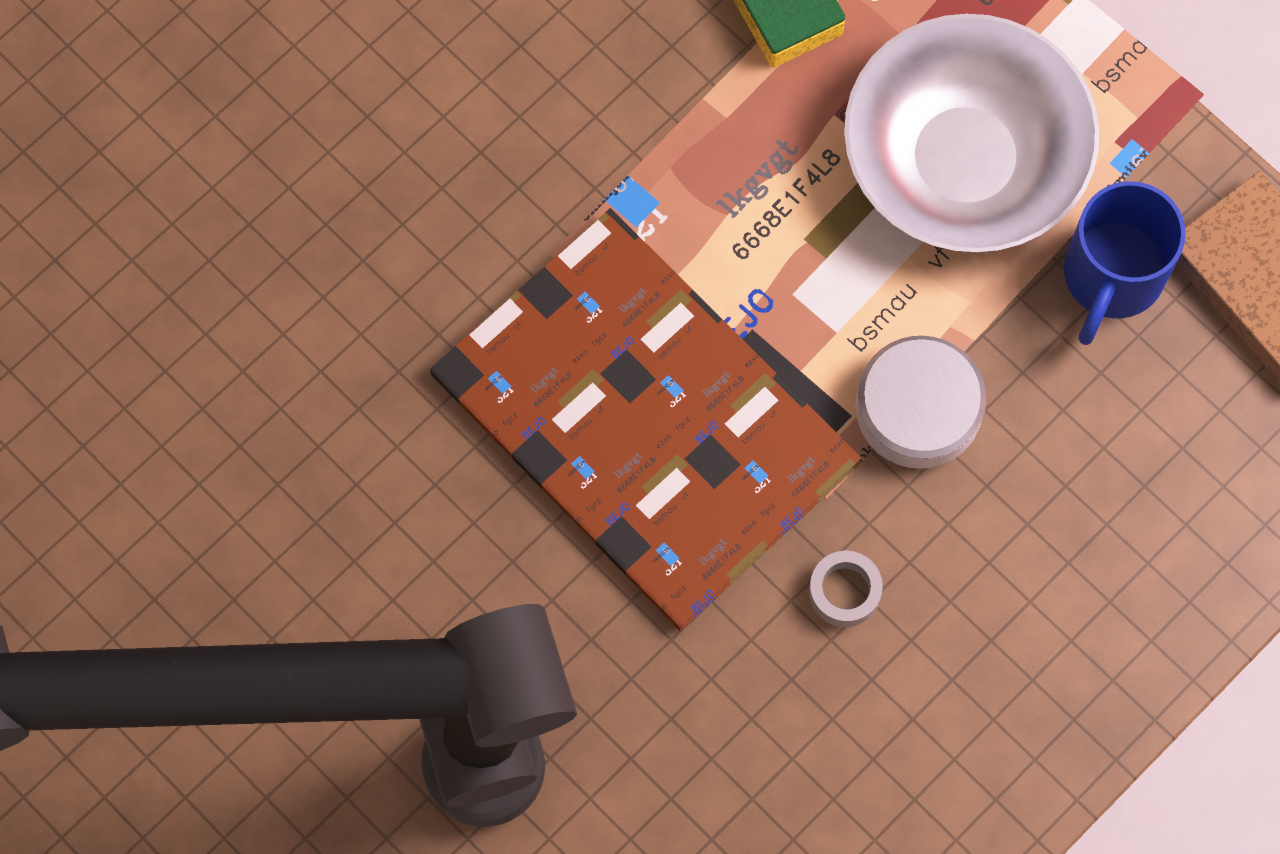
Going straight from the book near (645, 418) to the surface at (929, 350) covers 0.6 ft.
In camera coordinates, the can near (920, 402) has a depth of 6.7 ft.
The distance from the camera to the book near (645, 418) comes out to 6.7 ft.
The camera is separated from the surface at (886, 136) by 6.9 ft.
